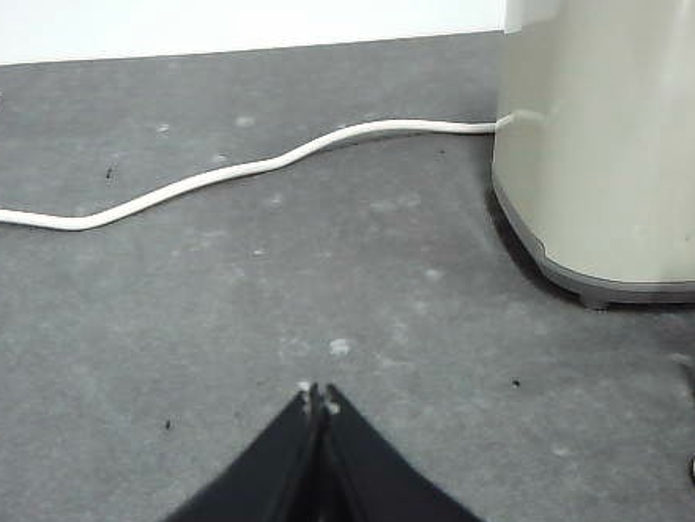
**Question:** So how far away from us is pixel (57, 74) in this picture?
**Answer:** Estimated at 694 millimeters.

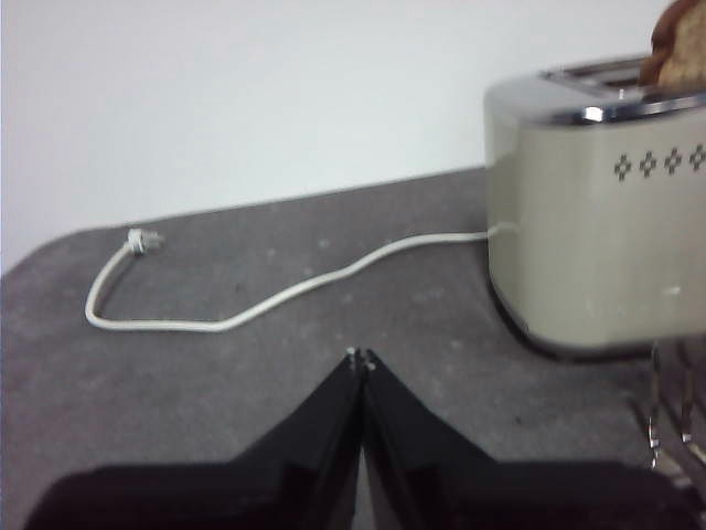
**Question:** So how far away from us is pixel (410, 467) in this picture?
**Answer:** Estimated at 75 millimeters.

